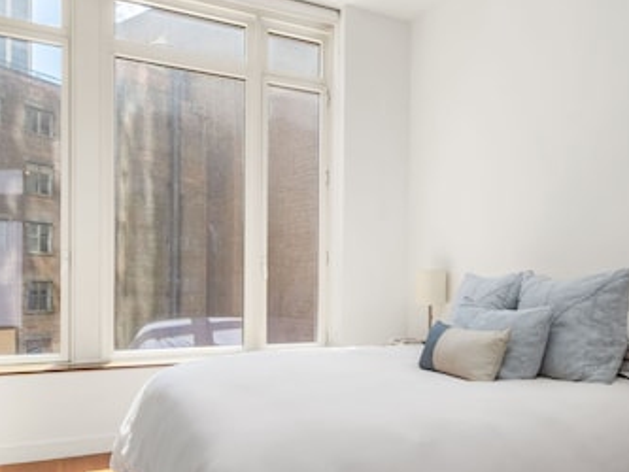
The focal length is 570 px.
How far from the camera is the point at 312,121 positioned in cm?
457

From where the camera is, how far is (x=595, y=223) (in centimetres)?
280

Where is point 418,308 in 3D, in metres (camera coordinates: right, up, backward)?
(0.80, -0.55, -4.26)

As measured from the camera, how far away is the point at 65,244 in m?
3.81

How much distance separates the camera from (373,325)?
431 centimetres

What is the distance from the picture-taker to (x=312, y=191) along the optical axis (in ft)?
14.7

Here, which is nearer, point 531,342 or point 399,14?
point 531,342

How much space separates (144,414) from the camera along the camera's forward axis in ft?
7.29

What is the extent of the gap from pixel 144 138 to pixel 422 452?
3182mm

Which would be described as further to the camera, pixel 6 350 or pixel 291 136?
pixel 291 136

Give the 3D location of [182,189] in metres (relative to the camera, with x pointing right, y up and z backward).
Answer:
(-0.88, 0.30, -4.11)

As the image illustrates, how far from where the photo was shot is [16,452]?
11.2ft

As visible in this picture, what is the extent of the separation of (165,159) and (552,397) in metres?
3.07

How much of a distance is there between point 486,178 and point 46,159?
8.99 ft

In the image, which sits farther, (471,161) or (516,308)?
(471,161)

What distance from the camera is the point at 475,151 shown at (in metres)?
3.74

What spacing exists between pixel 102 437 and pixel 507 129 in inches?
122

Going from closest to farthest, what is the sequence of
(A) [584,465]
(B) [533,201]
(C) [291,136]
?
(A) [584,465] < (B) [533,201] < (C) [291,136]

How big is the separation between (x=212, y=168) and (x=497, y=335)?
2.60 m

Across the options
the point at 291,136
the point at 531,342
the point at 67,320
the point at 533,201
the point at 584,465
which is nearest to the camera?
the point at 584,465

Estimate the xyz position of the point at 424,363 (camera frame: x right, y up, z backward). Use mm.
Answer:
(483, -558, -2429)

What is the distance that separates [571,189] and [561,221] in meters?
0.18

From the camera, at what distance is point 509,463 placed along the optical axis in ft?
5.01
